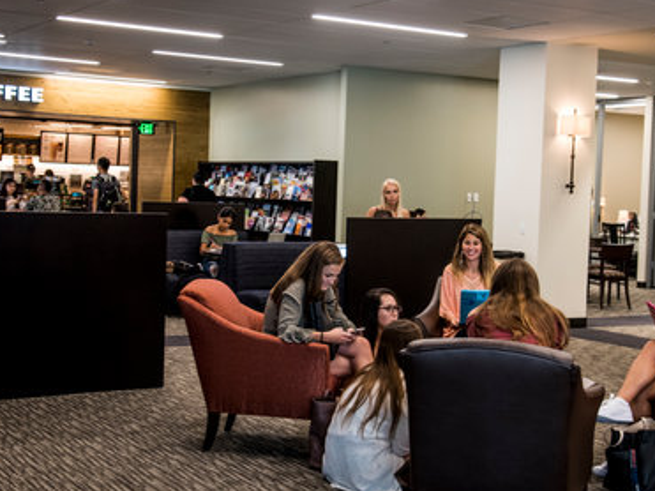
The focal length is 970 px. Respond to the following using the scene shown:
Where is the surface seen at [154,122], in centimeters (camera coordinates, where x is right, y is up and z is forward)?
(-321, 228, 1801)

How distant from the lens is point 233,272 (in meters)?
9.01

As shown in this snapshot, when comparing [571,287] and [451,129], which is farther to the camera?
[451,129]

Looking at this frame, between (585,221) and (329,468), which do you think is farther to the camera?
(585,221)

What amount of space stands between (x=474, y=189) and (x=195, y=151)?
5882 millimetres

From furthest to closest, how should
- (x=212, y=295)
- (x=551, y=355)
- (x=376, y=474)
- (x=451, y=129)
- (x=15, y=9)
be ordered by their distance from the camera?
(x=451, y=129)
(x=15, y=9)
(x=212, y=295)
(x=376, y=474)
(x=551, y=355)

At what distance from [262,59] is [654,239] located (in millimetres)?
7625

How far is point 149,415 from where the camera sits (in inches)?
249

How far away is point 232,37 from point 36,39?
275 centimetres

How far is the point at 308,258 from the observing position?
5718mm

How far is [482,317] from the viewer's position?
16.9 ft

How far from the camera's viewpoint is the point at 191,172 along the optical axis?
60.1 ft

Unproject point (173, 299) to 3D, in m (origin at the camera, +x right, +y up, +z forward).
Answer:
(-1.73, -0.61, 10.92)

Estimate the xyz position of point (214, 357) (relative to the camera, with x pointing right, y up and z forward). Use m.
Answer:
(-0.63, -0.63, 5.42)

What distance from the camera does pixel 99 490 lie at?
4797 mm

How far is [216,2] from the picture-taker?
9.21m

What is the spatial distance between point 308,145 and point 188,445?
9.81 metres

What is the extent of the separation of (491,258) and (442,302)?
1.58ft

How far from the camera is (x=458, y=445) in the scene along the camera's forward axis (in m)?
3.99

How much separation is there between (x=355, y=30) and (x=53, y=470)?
6.83 meters

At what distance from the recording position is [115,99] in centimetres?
1758

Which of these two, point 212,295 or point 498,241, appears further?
point 498,241

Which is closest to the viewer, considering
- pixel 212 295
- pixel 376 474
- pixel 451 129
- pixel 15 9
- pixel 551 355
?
pixel 551 355
